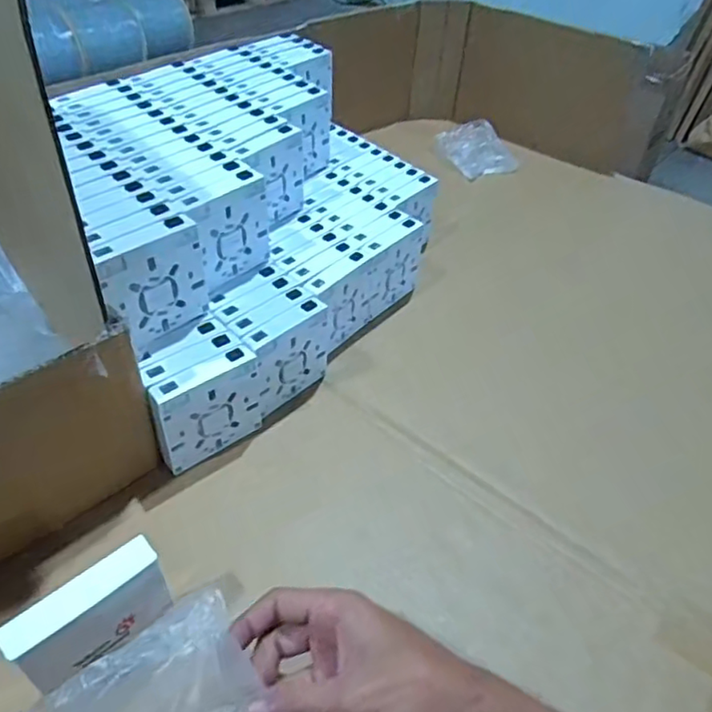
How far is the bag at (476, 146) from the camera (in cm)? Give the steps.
Endpoints: (435, 137), (518, 165)
Physical size ≈ 13.6 cm
Size in pixels = sqrt((518 - 435)^2 + (165 - 137)^2) = 88 px
Focal length ≈ 610 px
Depth = focal length * physical size / size in pixels = 610 * 13.6 / 88 = 94.3 cm
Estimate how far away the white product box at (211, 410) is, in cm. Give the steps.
Endpoints: (156, 435), (258, 382)
Physical size ≈ 9.3 cm
Size in pixels = sqrt((258 - 156)^2 + (435 - 382)^2) = 115 px
Depth = focal length * physical size / size in pixels = 610 * 9.3 / 115 = 49.3 cm
